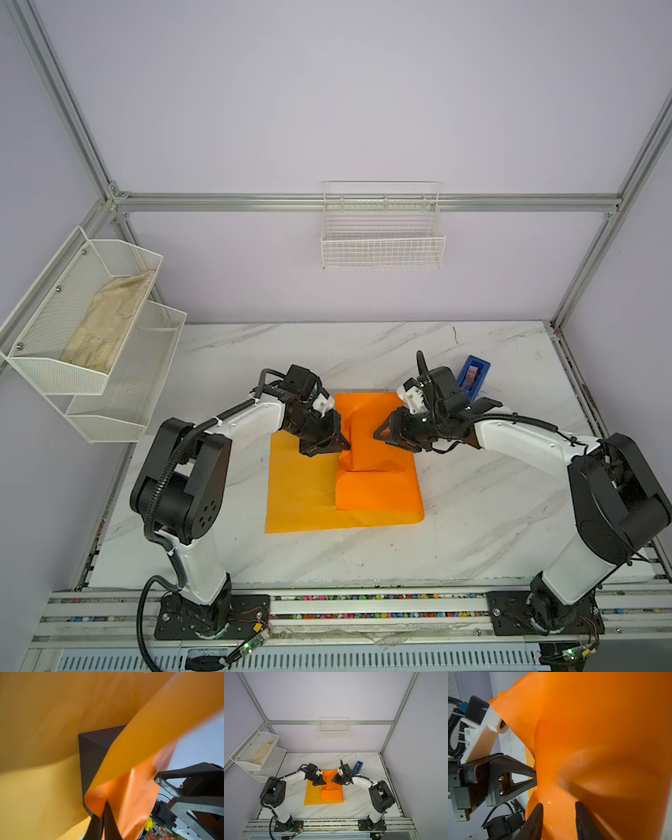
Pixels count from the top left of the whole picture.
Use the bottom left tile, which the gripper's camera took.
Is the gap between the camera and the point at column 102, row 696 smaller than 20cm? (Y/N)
Y.
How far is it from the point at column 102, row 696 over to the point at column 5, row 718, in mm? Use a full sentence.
The distance from the point at column 102, row 696 to the point at column 5, row 718 is 96mm.
